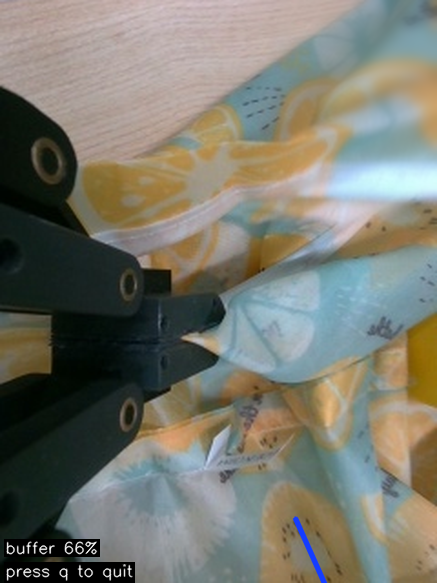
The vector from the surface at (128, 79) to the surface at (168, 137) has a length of 2 centimeters.
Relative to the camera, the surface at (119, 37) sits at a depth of 12 centimeters.
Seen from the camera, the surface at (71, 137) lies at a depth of 12 centimeters.
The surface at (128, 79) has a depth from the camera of 12 centimeters.
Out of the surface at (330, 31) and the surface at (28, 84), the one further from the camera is the surface at (330, 31).
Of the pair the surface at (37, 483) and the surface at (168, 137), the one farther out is the surface at (168, 137).
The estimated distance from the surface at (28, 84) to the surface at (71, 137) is 2 centimeters.
